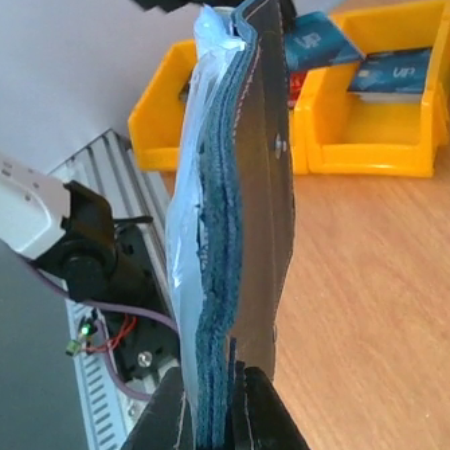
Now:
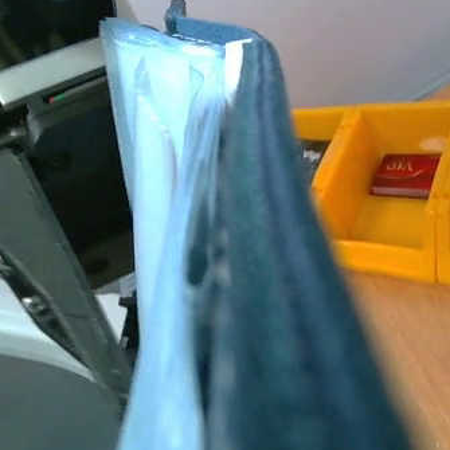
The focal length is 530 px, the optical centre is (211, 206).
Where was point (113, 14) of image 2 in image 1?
moved
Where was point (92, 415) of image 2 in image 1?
[31, 329]
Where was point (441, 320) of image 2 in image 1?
[326, 198]
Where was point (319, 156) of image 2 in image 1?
hidden
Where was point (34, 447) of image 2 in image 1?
out of view
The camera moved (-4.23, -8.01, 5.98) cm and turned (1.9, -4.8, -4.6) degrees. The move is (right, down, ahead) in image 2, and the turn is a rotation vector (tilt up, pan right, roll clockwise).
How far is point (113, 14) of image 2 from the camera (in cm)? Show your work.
Same point in image 1: it moved, so can't triangulate
Depth ≈ 14.3 cm
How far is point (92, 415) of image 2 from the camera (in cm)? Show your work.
Same point in image 1: (31, 329)
Lens distortion: small
Corrected for the turn = (31, 329) rotated by (-1.9, 4.8, 4.6) degrees = (68, 331)
Shift in y = 331 - 415 = -84 px
Pixels from centre = 331 - 206 = 125 px
Depth = (focal length · move down - pixels from centre · move ahead) / shift = (530 · (-8.01) - 125 · 5.98) / (-84) = (-4245.3 - 747.5) / (-84) = -4992.8 / (-84) = 59.4 cm
